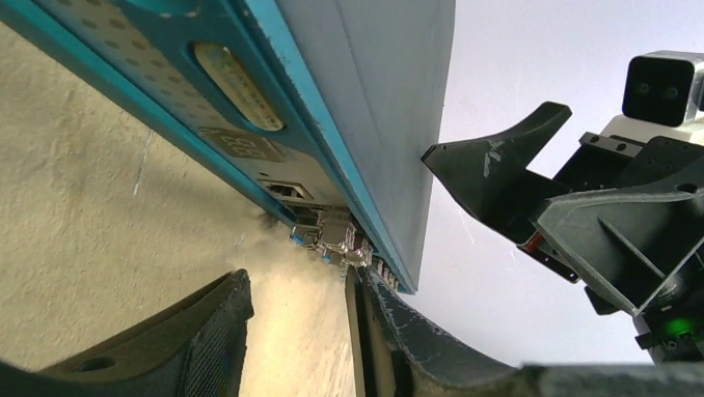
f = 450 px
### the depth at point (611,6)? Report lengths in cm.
About 66.1cm.

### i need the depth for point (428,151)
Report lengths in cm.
About 28.3cm.

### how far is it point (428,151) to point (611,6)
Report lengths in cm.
About 55.9cm.

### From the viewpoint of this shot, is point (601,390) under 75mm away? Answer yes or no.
Yes.

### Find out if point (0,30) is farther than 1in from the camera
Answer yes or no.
Yes.

